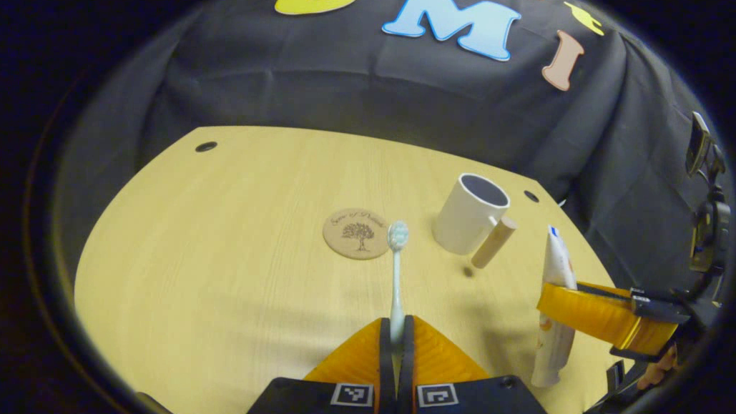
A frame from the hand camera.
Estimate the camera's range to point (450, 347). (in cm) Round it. 9cm.
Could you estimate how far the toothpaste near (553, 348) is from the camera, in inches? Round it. 4in.
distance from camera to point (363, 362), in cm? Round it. 8cm.
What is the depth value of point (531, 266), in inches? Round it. 12in.
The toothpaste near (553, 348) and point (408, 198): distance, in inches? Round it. 14in.
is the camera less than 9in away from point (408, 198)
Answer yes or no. No.
